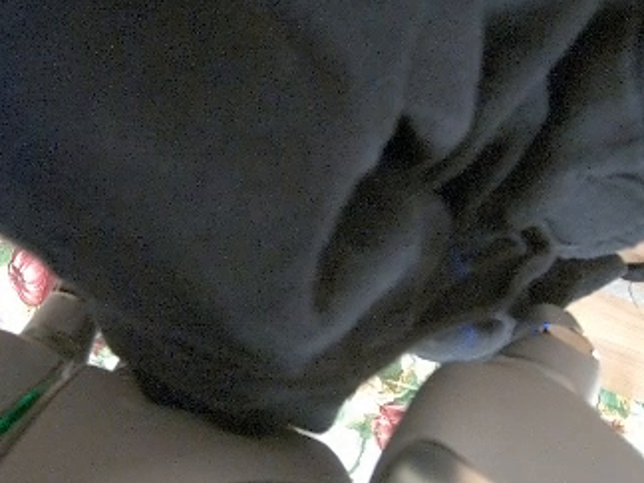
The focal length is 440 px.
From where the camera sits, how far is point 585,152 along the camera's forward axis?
0.077 metres

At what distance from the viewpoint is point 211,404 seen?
0.206 feet

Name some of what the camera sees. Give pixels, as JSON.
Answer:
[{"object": "dark cloth", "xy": [322, 118]}]

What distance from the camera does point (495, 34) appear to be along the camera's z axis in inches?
2.43

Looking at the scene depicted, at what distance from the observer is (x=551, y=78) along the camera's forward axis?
0.242ft

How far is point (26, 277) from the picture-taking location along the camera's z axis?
43.5 cm

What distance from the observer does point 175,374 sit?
62 mm

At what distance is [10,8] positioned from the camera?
0.034m

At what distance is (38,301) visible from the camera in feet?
1.420
